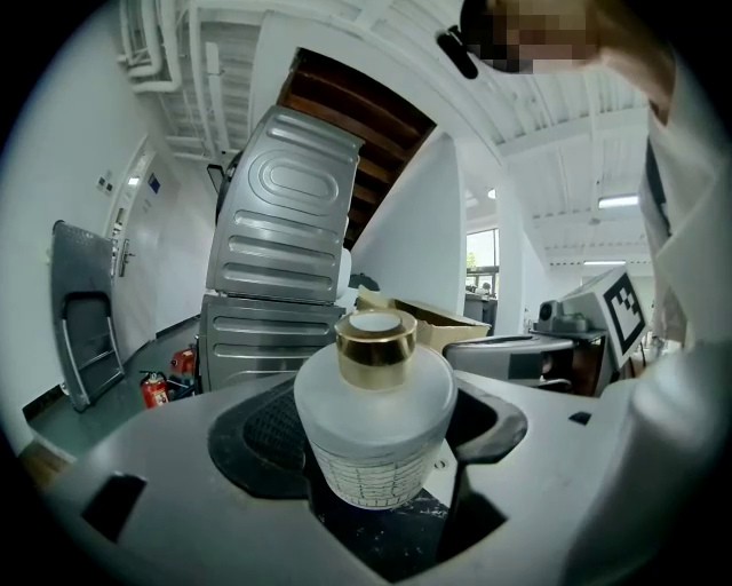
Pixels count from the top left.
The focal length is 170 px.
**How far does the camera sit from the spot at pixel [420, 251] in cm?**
It's 135.7 cm away.

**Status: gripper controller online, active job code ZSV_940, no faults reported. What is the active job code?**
ZSV_940

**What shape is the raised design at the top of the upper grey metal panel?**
A rounded oval

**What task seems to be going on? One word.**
Grasping

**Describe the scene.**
A wide fisheye view shows a pale bottle with a gold neck close to the camera, in a white-walled indoor space. Behind it are ribbed grey panels, the underside of a brown staircase, an open cardboard box and a red fire extinguisher on the floor. A person in light clothing is at the right, near a box with a black-and-white square marker.

